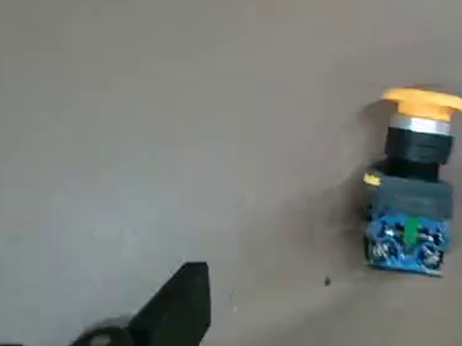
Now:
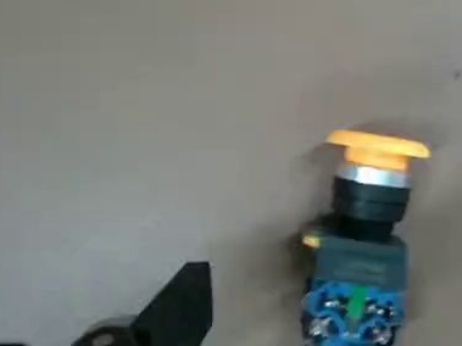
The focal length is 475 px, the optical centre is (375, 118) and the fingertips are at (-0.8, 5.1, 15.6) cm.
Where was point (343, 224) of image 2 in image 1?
[397, 166]
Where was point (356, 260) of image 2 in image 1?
[409, 195]
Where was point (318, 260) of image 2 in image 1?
[378, 195]
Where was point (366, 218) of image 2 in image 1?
[417, 161]
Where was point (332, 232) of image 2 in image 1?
[388, 173]
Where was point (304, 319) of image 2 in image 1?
[367, 244]
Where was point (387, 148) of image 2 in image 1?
[434, 101]
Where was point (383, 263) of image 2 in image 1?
[432, 198]
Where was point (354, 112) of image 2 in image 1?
[400, 73]
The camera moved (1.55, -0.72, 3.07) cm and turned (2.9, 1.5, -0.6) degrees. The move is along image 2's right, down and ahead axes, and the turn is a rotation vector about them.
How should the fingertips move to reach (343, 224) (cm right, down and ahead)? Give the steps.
Same point in image 1: (397, 166)
Lens distortion: small
Corrected for the turn = (397, 166) rotated by (-2.9, -1.5, 0.6) degrees = (384, 191)
Shift in x = 384 − 343 = 41 px
Pixels from centre = 384 − 375 = 9 px
Depth = (focal length × move right − pixels from centre × move ahead) ÷ shift = (475 × 1.55 − 9 × 3.07) ÷ 41 = (736.25 − 27.63) ÷ 41 = 708.62 ÷ 41 = 17.3 cm
Right of the camera = (x − centre x) × depth ÷ focal length = (343 − 375) × 17.3 ÷ 475 = -1.2 cm
Down from the camera = (y − centre y) × depth ÷ focal length = (224 − 118) × 17.3 ÷ 475 = 3.9 cm
Offset = (right, down, depth) − fingertips = (-1.2, 3.9, 17.3) − (-0.8, 5.1, 15.6) = (-0.4, -1.2, 1.7) cm
Would the fingertips close on that exact spot? no
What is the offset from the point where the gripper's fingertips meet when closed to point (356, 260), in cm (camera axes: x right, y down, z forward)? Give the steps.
Same point in image 1: (409, 195)
Lens distortion: small
Corrected for the turn = (409, 195) rotated by (-2.9, -1.5, 0.6) degrees = (396, 220)
Shift in x = 396 − 356 = 40 px
Pixels from centre = 396 − 375 = 21 px
Depth = (focal length × move right − pixels from centre × move ahead) ÷ shift = (475 × 1.55 − 21 × 3.07) ÷ 40 = (736.25 − 64.47) ÷ 40 = 671.78 ÷ 40 = 16.8 cm
Right of the camera = (x − centre x) × depth ÷ focal length = (356 − 375) × 16.8 ÷ 475 = -0.7 cm
Down from the camera = (y − centre y) × depth ÷ focal length = (260 − 118) × 16.8 ÷ 475 = 5.0 cm
Offset = (right, down, depth) − fingertips = (-0.7, 5.0, 16.8) − (-0.8, 5.1, 15.6) = (0.1, -0.1, 1.2) cm
Would the fingertips close on that exact spot? maybe
